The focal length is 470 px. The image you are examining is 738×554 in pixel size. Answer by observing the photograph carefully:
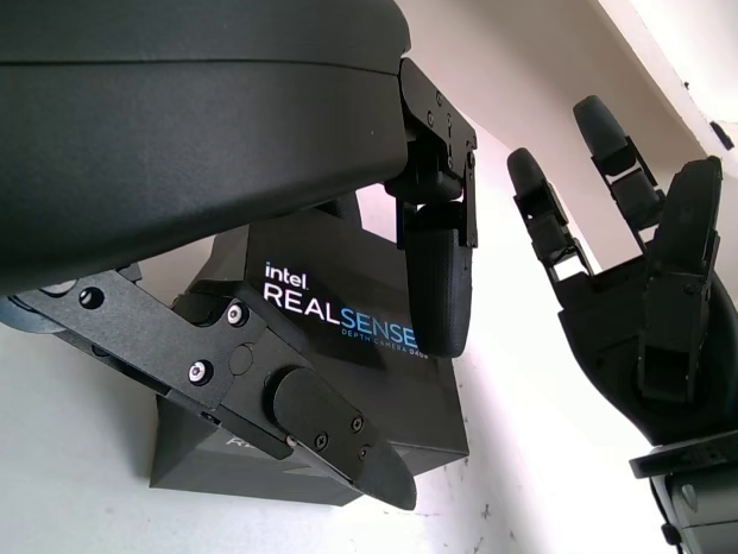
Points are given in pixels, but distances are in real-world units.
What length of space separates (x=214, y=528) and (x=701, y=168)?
0.827ft

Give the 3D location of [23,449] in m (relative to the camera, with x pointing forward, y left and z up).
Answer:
(0.145, 0.109, -0.054)

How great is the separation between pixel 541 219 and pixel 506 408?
0.435ft

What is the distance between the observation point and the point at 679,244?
208 millimetres

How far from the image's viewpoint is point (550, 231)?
0.273 metres

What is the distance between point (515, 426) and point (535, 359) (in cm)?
8.0

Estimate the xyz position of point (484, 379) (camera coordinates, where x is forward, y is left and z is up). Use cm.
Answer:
(32.1, -7.9, -7.0)

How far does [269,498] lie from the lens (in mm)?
188

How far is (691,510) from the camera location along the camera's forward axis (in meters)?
0.199

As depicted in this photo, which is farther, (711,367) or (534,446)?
(534,446)

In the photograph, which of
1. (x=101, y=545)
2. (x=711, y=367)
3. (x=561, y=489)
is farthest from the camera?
(x=561, y=489)

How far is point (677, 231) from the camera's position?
209 millimetres

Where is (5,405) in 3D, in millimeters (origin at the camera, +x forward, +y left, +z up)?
(146, 115, -41)

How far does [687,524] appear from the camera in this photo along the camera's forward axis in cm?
20.0

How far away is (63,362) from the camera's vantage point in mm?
162

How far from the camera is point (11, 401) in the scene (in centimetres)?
14.7

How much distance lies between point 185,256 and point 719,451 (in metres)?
0.247

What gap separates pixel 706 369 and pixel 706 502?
55 mm

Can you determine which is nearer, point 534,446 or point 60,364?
point 60,364

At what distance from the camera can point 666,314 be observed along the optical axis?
0.676 ft

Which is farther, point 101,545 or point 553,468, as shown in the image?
point 553,468

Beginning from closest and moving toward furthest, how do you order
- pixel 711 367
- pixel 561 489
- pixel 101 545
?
1. pixel 101 545
2. pixel 711 367
3. pixel 561 489

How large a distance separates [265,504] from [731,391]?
8.00 inches
